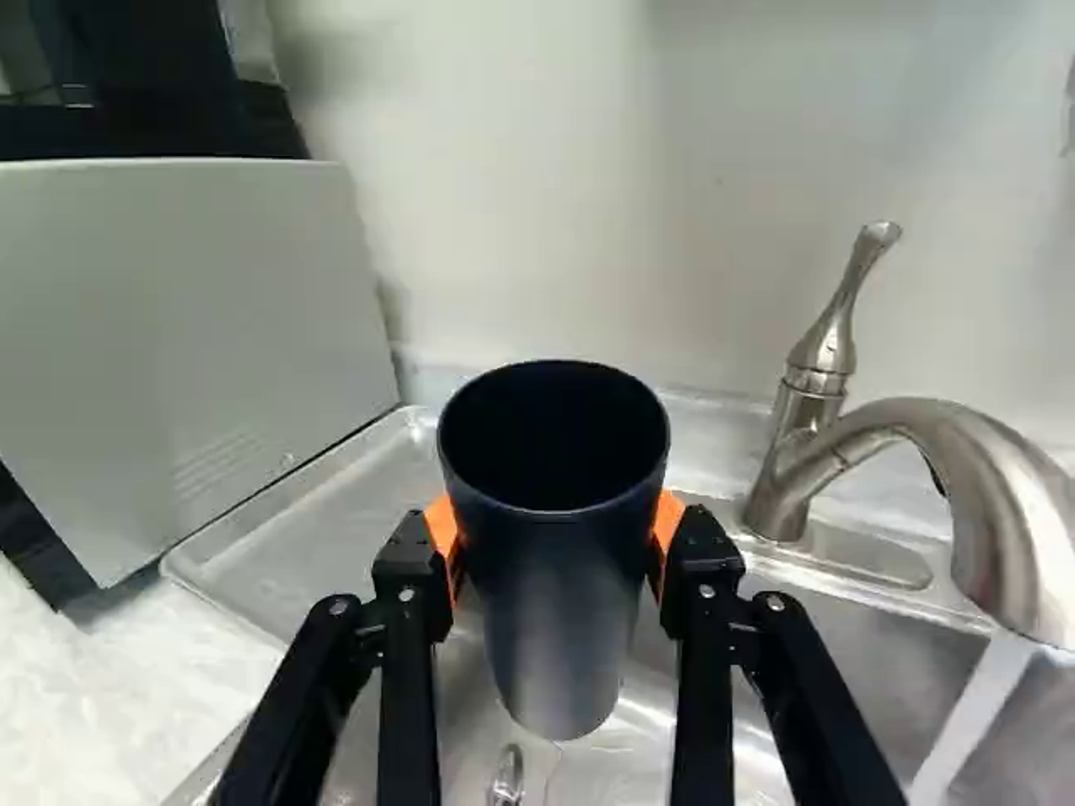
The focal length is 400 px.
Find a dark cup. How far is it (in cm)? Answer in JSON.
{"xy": [555, 445], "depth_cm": 18.1}
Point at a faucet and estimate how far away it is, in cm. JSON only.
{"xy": [1010, 496], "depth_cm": 14.3}
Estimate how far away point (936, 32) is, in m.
0.269
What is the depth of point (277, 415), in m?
0.410
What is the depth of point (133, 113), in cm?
27.9
